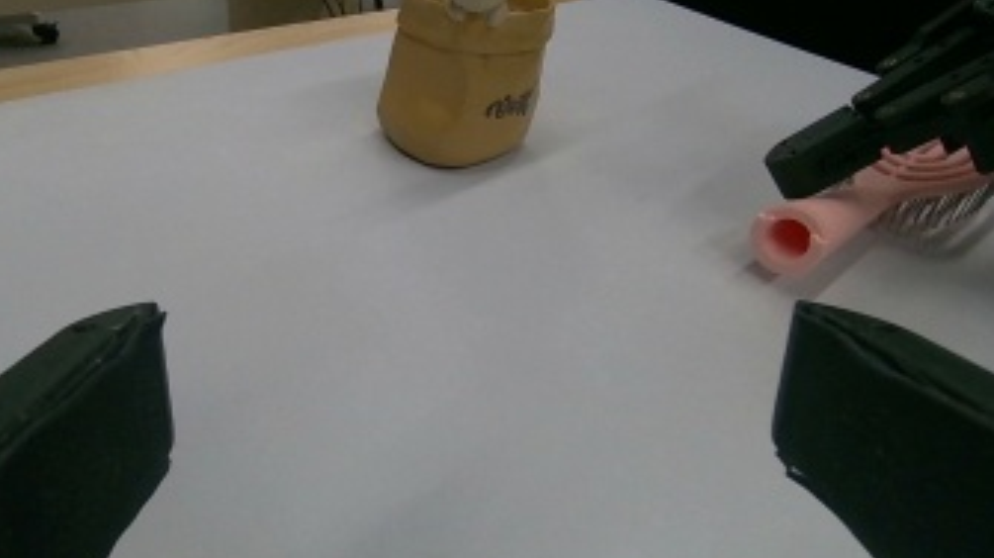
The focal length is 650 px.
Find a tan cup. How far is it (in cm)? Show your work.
Location: (458, 102)
Endpoints: (392, 53), (537, 86)
Size in pixels = sqrt((537 - 392)^2 + (86 - 53)^2) = 149 px
Real size ≈ 7.4 cm
Depth = focal length * real size / size in pixels = 650 * 7.4 / 149 = 32.3 cm
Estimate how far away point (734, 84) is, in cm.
47.8
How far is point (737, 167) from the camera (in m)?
0.371
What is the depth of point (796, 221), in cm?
28.4
